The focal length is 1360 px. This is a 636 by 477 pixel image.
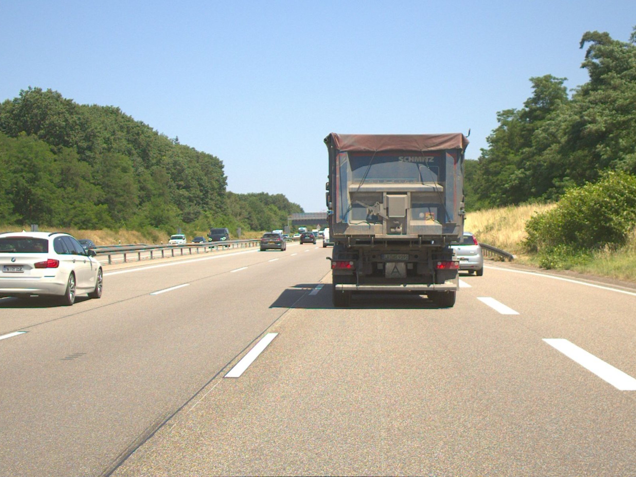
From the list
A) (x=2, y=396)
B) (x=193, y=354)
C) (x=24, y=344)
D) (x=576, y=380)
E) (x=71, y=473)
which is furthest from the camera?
(x=24, y=344)

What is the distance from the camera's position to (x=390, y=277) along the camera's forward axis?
2704 centimetres

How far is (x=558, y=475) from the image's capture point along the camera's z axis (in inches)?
335

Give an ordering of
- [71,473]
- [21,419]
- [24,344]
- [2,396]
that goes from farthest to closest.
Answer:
[24,344] → [2,396] → [21,419] → [71,473]

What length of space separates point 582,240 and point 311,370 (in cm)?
4461

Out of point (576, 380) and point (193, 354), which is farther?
point (193, 354)

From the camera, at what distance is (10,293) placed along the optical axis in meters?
24.2

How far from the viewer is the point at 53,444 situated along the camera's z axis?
9778 mm

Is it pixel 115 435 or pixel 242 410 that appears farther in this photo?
pixel 242 410

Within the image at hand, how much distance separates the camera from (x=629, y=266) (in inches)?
1680

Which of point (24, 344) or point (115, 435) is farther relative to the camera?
point (24, 344)

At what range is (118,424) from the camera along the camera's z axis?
10822 millimetres

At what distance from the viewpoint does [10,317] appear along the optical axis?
23548 mm

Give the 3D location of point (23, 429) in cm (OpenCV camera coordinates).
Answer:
(-227, 146, 1048)

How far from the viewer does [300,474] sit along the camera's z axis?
28.0ft

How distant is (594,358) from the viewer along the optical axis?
16592 millimetres

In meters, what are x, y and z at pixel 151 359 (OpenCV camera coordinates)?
(-1.98, 1.42, 16.20)

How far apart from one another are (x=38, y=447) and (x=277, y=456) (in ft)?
5.86

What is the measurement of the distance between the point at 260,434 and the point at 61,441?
4.85 feet

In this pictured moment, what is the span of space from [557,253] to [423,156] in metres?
35.2

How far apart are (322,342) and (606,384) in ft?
18.3

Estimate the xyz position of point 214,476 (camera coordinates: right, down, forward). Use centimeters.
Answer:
(-65, 149, 859)

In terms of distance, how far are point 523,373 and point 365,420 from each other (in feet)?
13.3
